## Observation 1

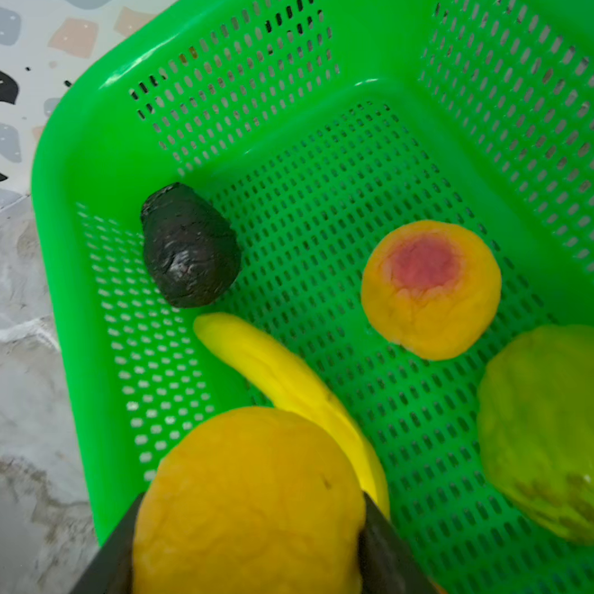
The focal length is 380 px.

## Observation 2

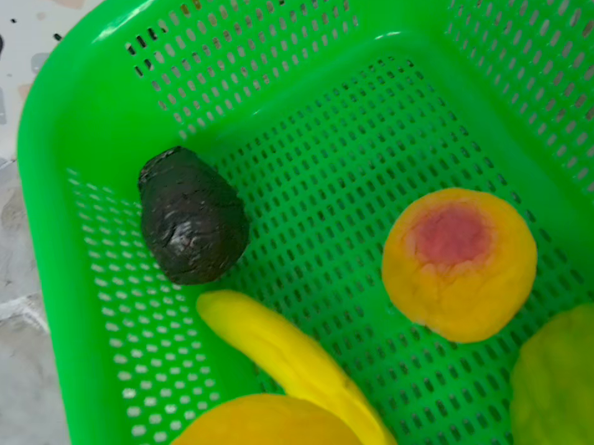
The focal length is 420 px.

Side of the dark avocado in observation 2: left.
